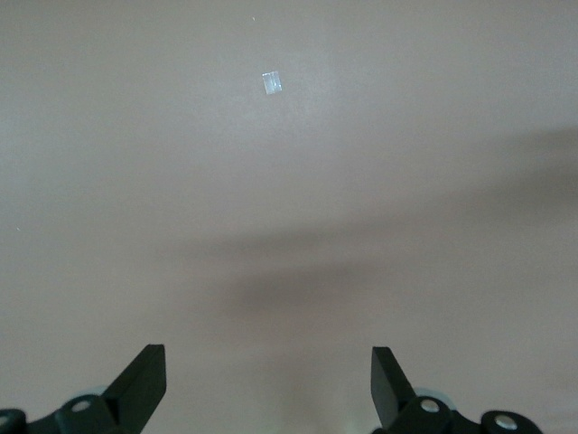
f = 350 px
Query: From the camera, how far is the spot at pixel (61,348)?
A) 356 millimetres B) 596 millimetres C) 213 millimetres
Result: B)
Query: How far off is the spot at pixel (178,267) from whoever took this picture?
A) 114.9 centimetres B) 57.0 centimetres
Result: B)
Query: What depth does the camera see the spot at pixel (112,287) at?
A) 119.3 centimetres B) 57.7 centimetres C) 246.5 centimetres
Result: B)
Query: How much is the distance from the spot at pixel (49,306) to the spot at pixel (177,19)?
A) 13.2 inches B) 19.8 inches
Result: B)
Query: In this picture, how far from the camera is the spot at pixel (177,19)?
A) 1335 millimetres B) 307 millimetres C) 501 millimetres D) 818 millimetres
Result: C)
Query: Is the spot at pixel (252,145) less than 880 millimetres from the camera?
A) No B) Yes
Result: B)
